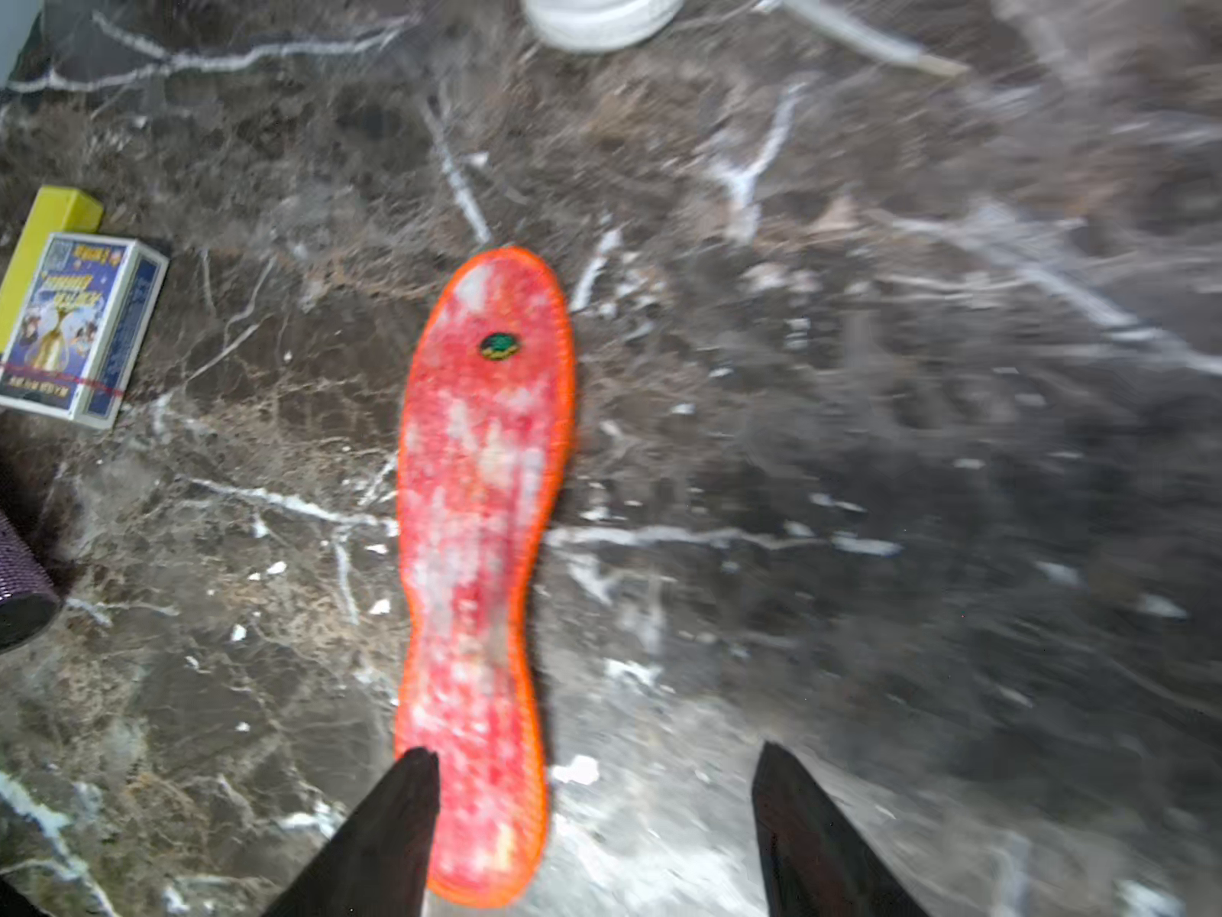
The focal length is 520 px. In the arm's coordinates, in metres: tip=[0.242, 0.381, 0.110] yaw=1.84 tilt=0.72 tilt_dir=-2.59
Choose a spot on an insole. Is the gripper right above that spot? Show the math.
Insole: pixel (489, 390)
Where the gripper would land: (656, 682)
Error right in the picture ≈ -0.064 m
Error up in the picture ≈ 0.105 m
Picture right, in the arm's axes = (cos(yaw), sin(yaw)) = (cos(1.84), sin(1.84)) = (-0.266, 0.964)
Picture up, in the arm's axes = (-sin(yaw), cos(yaw)) = (-0.964, -0.266)
Move = error right × picture right + error up × picture up = -0.064 × (-0.266, 0.964) + 0.105 × (-0.964, -0.266) = (-0.084, -0.090) m
Goal = tip + move = (0.242, 0.381) + (-0.084, -0.090) = (0.158, 0.291) m
Length of the move = √((-0.084)² + (-0.090)²) = 0.123 m
Lined up (within 0.02 m)? 0.123 ≥ 0.02, so no
